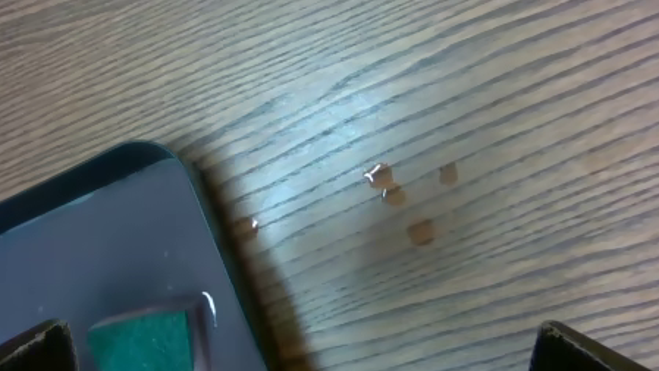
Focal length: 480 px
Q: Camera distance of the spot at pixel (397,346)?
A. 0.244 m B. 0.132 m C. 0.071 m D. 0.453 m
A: A
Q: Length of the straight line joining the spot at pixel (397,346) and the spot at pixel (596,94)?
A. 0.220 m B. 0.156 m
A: B
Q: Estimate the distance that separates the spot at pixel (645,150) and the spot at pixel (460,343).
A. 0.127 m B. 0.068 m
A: A
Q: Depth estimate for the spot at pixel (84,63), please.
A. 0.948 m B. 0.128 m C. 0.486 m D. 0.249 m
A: D
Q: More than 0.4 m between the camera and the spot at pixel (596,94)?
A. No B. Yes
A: A
